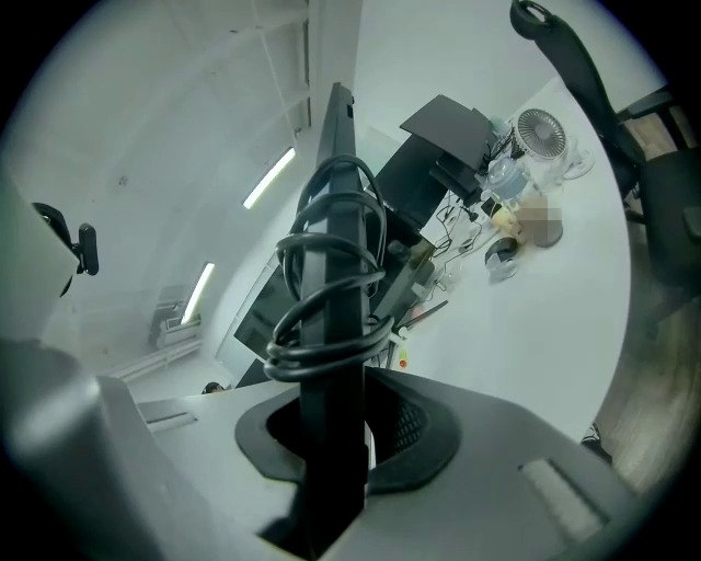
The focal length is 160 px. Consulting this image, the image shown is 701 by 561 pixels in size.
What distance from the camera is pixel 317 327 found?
0.233 feet

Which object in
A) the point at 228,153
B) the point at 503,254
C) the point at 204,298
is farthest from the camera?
the point at 204,298

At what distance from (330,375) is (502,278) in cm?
41.8

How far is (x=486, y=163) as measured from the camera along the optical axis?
0.526m

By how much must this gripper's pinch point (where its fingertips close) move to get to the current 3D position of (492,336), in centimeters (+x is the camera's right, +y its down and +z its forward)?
(27.0, 4.8, 14.0)

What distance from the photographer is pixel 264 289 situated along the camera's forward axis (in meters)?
0.462

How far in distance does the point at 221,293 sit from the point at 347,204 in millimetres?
3692

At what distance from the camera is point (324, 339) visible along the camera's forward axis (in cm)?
6.9

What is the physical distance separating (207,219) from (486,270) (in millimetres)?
3577

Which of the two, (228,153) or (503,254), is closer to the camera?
(503,254)

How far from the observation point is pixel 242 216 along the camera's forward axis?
2766mm

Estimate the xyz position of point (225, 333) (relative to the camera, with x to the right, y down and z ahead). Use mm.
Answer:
(-2553, 1028, 2785)

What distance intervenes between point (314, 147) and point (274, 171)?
1.521 metres

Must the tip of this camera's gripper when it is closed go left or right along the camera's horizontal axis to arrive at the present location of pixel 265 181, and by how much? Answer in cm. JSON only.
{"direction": "left", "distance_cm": 133.4}

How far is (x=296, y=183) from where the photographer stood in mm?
2975

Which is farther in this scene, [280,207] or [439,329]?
[280,207]

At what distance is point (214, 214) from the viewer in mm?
2297

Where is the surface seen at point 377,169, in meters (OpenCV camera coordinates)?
(0.507, -2.241, 2.871)

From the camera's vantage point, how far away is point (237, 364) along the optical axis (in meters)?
2.821

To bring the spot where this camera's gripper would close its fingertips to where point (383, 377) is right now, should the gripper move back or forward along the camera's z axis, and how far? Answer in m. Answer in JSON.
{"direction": "back", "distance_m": 0.023}

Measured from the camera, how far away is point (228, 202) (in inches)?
94.80

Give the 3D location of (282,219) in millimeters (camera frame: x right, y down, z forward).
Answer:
(-1336, -1212, 2927)

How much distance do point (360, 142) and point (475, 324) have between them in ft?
11.599

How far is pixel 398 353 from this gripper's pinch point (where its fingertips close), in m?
0.470

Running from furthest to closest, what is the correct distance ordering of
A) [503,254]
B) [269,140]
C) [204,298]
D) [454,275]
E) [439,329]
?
[204,298], [269,140], [454,275], [439,329], [503,254]

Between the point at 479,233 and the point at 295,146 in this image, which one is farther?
the point at 295,146

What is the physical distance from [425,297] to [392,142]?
113.40 inches
